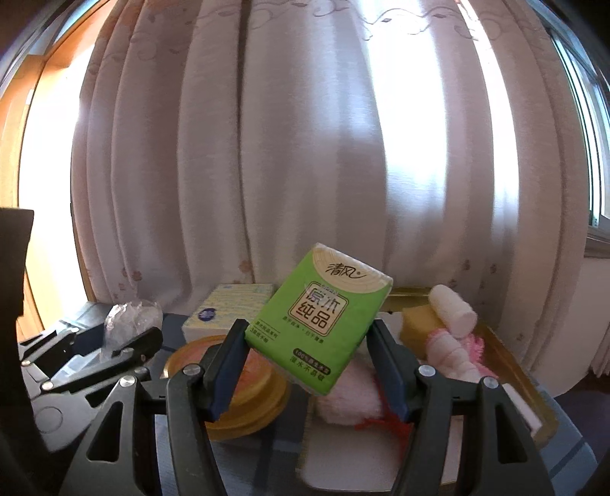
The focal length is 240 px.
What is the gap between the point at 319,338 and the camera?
0.317 ft

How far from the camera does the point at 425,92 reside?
234 mm

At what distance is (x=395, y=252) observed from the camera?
31.7 centimetres

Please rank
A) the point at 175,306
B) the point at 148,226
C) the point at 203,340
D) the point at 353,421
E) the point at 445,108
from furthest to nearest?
the point at 175,306, the point at 148,226, the point at 445,108, the point at 203,340, the point at 353,421

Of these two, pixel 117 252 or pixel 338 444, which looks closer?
pixel 338 444

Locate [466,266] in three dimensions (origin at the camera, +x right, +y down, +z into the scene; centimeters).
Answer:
(24.8, 0.6, 30.5)

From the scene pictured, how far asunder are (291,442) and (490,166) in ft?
1.351

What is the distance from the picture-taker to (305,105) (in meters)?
0.250

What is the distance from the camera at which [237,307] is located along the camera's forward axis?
275mm

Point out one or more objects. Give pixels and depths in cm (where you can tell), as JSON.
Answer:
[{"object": "yellow sponge", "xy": [419, 325], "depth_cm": 24.3}, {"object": "fluffy pink cloth", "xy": [349, 396], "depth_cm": 13.8}, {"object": "green tissue pack", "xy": [319, 323], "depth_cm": 10.0}, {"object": "white roll", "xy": [453, 308], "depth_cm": 21.8}, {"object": "gold tray", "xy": [525, 384]}]

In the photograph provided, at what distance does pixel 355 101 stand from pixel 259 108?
12.5 centimetres

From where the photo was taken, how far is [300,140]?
0.886ft

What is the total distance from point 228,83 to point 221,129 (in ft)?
0.230

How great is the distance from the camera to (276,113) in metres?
0.258

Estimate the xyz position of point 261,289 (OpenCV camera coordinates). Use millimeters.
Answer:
(-65, 38, 329)

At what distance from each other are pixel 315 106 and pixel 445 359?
322 millimetres

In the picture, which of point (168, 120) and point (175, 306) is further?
point (175, 306)

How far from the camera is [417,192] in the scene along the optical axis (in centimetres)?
28.4
